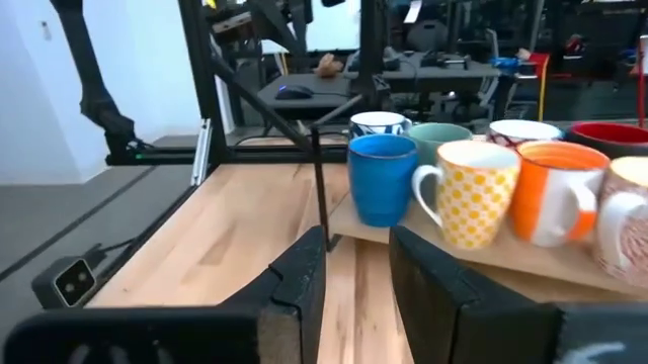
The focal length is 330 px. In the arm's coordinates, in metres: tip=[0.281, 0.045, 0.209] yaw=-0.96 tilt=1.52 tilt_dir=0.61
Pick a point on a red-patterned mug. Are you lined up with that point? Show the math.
Red-patterned mug: at (622, 222)
Spot straight below the gripper: below the image
Error right in the image ≈ 0.238 m
Error up in the image ≈ 0.150 m
Image right, in the arm's axes = (cos(yaw), sin(yaw)) = (cos(-0.96), sin(-0.96)) = (0.574, -0.819)
Image up, in the arm's axes = (-sin(yaw), cos(yaw)) = (0.819, 0.574)
Move = error right × image right + error up × image up = 0.238 × (0.574, -0.819) + 0.150 × (0.819, 0.574) = (0.259, -0.109) m
Target = tip + move = (0.281, 0.045) + (0.259, -0.109) = (0.540, -0.064) m
Distance to move = √(0.259² + (-0.109)²) = 0.281 m
Lined up (within 0.02 m)? 0.281 ≥ 0.02, so no
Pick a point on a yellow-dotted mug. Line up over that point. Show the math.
Yellow-dotted mug: at (476, 172)
Spot straight below the gripper: below the image
Error right in the image ≈ 0.132 m
Error up in the image ≈ 0.208 m
Image right, in the arm's axes = (cos(yaw), sin(yaw)) = (cos(-0.96), sin(-0.96)) = (0.574, -0.819)
Image up, in the arm's axes = (-sin(yaw), cos(yaw)) = (0.819, 0.574)
Move = error right × image right + error up × image up = 0.132 × (0.574, -0.819) + 0.208 × (0.819, 0.574) = (0.246, 0.011) m
Target = tip + move = (0.281, 0.045) + (0.246, 0.011) = (0.527, 0.056) m
Distance to move = √(0.246² + 0.011²) = 0.246 m
Lined up before the move (within 0.02 m)? 0.246 ≥ 0.02, so no
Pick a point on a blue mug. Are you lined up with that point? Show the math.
Blue mug: at (375, 161)
Spot straight below the gripper: below the image
Error right in the image ≈ 0.038 m
Error up in the image ≈ 0.255 m
Image right, in the arm's axes = (cos(yaw), sin(yaw)) = (cos(-0.96), sin(-0.96)) = (0.574, -0.819)
Image up, in the arm's axes = (-sin(yaw), cos(yaw)) = (0.819, 0.574)
Move = error right × image right + error up × image up = 0.038 × (0.574, -0.819) + 0.255 × (0.819, 0.574) = (0.231, 0.115) m
Target = tip + move = (0.281, 0.045) + (0.231, 0.115) = (0.512, 0.160) m
Distance to move = √(0.231² + 0.115²) = 0.258 m
Lined up (within 0.02 m)? 0.258 ≥ 0.02, so no
